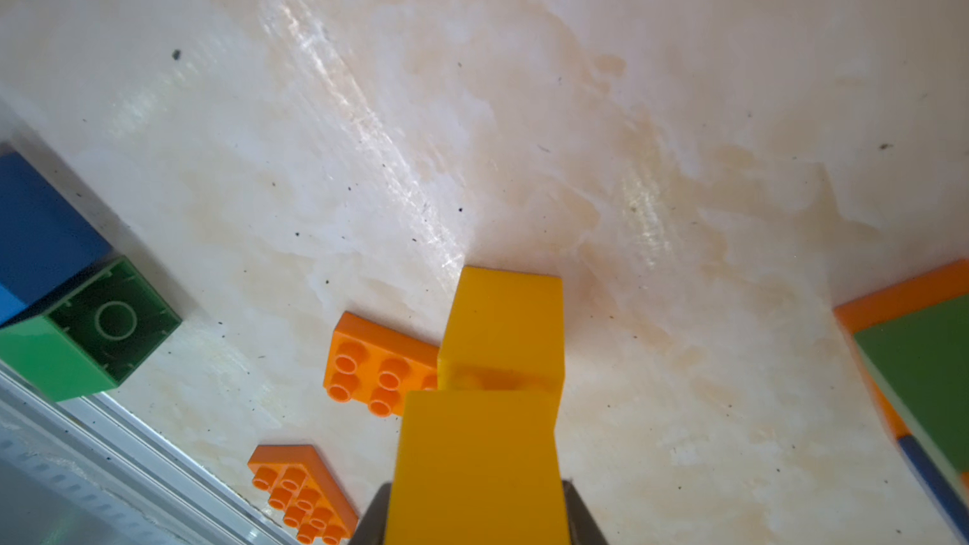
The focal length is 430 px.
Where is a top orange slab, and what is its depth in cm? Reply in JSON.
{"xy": [380, 364], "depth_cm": 15.5}
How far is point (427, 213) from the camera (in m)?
0.131
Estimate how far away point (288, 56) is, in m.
0.112
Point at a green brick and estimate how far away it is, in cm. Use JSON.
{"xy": [74, 348], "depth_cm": 13.9}
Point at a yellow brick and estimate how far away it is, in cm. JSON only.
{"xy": [503, 340], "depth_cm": 11.2}
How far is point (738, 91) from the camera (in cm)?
10.2
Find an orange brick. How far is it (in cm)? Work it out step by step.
Pixel: (291, 471)
Opposite edges: (277, 509), (330, 474)
Size in the image = √((330 - 277)² + (509 - 474)²) = 64 px
True size ≈ 3.1 cm
Depth = focal length × true size / size in the image = 430 × 3.1 / 64 = 20.8 cm
